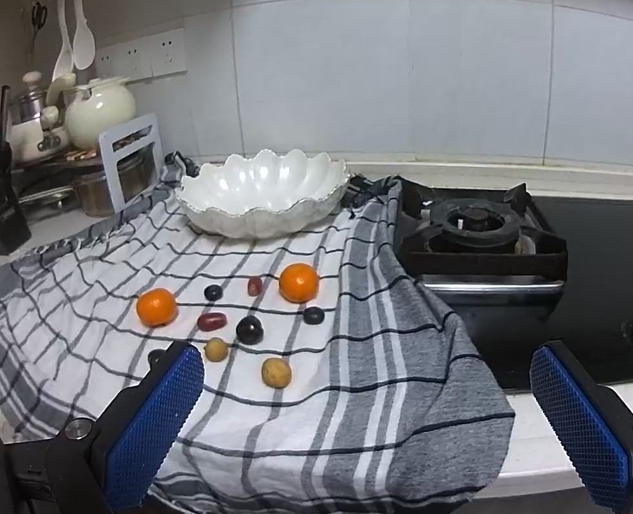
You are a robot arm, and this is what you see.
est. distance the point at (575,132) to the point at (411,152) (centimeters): 33
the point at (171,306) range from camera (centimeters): 41
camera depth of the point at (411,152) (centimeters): 71
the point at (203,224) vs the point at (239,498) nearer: point at (239,498)
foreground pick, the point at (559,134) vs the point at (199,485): point at (199,485)
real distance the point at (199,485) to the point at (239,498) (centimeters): 4
